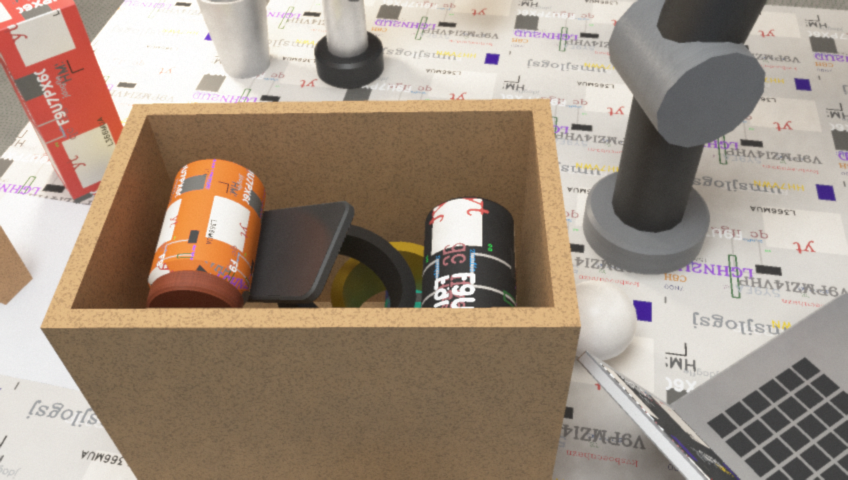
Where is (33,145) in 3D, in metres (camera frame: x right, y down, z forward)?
(-0.434, -0.105, 0.898)

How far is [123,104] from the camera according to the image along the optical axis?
94.3 centimetres

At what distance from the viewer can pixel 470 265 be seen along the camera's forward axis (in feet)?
1.768

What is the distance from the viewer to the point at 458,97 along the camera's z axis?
934mm

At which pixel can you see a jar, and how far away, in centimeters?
(208, 238), 51.3 centimeters

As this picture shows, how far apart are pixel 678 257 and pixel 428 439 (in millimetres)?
320

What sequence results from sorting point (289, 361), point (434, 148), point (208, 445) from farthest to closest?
point (434, 148)
point (208, 445)
point (289, 361)

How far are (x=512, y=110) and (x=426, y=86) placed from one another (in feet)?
1.302

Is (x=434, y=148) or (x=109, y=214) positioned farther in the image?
(x=434, y=148)

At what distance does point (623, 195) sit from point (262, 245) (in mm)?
337

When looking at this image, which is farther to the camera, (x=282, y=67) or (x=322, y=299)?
(x=282, y=67)

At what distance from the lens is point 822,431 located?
62.1 centimetres

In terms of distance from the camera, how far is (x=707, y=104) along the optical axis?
61.1 centimetres

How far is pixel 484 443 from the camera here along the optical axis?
0.539 m

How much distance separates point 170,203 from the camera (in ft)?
1.789

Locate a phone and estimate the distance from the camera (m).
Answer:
(298, 251), 0.528 m

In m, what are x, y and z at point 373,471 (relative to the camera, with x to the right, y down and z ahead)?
(-0.036, 0.164, 0.572)

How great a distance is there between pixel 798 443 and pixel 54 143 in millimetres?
705

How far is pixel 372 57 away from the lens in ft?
3.064
